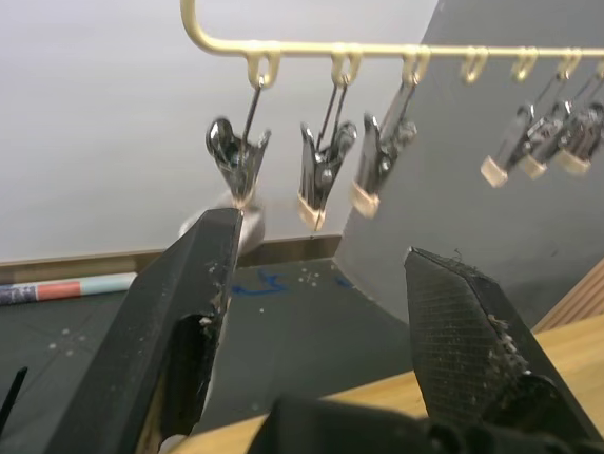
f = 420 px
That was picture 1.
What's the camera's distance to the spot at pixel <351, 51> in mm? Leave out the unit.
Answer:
186
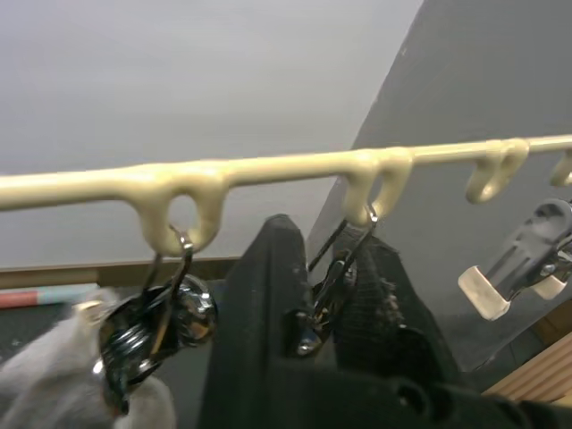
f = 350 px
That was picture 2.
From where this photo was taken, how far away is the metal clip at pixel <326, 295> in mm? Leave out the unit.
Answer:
83
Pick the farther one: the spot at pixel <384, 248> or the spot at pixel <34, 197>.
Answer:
spot at pixel <384, 248>
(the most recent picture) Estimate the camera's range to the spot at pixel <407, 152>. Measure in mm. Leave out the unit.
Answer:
88
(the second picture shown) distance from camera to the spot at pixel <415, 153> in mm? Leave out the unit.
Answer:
90
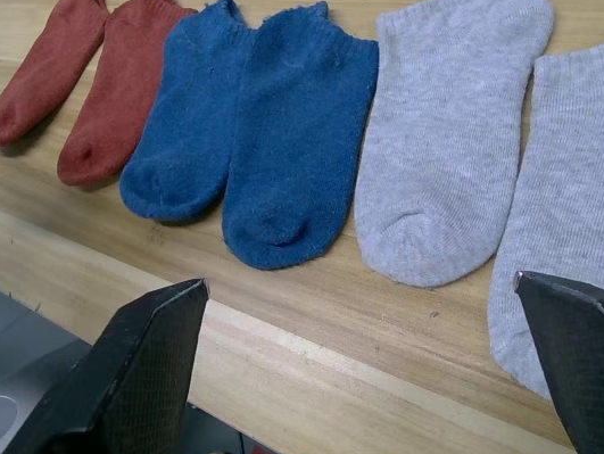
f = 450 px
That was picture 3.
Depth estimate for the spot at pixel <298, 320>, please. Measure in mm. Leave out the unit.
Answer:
226
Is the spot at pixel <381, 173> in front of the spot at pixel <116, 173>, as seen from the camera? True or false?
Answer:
True
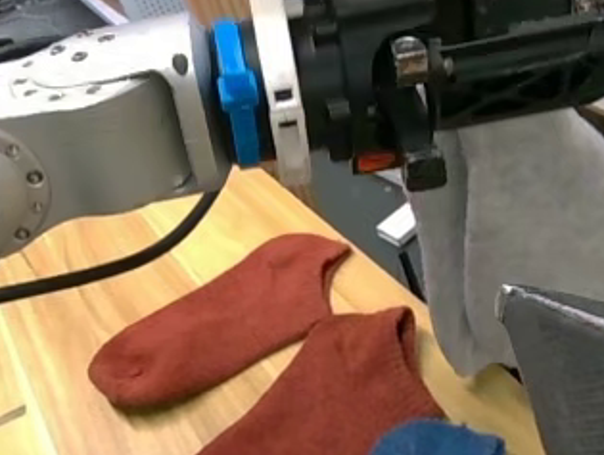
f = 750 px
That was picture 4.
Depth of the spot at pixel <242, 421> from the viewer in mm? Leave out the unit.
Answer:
433
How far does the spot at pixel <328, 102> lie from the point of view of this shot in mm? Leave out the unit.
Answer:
240
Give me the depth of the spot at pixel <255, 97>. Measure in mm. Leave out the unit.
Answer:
237
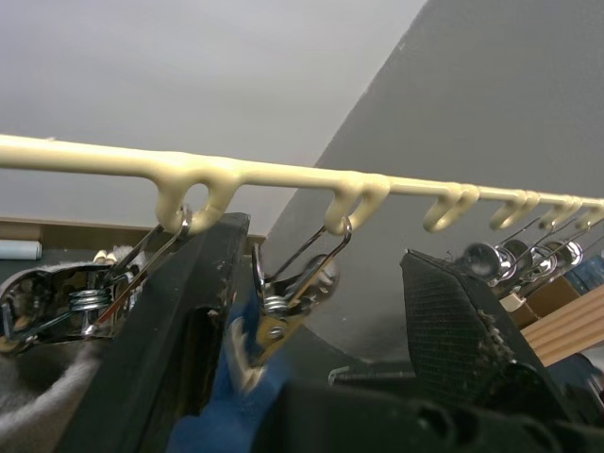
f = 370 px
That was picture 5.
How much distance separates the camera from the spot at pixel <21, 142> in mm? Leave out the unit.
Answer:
67
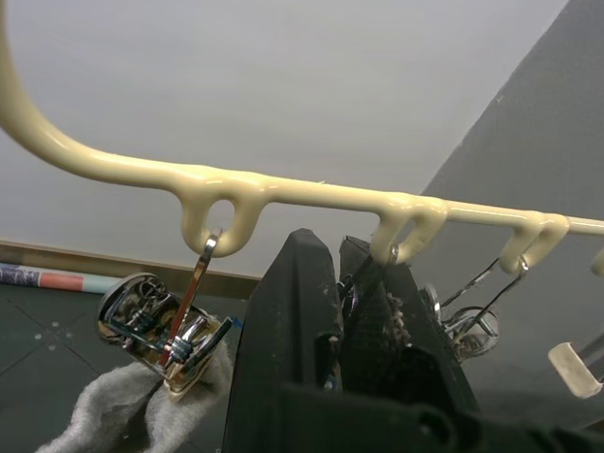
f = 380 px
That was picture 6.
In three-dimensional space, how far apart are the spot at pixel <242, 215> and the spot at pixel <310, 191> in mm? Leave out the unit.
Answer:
14
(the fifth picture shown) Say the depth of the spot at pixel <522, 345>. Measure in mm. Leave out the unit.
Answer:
68
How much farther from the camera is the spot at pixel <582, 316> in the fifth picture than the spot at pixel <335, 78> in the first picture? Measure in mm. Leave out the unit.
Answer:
213
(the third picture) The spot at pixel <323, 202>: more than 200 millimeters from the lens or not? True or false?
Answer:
True
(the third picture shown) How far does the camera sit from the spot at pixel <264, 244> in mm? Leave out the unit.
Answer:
244
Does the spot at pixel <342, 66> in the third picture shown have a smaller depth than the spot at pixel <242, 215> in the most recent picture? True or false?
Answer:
False
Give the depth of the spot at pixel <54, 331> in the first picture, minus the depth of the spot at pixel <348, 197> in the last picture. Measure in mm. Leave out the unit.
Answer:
778
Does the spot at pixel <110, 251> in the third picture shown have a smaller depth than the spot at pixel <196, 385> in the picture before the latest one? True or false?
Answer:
False
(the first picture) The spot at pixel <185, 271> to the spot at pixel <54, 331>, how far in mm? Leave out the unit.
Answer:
954
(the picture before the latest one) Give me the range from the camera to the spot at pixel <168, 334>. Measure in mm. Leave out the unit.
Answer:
60
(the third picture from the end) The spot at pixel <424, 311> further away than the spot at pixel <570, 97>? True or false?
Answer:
True
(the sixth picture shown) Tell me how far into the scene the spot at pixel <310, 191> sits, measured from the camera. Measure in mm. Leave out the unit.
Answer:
76
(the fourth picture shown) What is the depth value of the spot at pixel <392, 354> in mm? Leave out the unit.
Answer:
435
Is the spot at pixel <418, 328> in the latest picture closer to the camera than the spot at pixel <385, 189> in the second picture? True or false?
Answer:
True
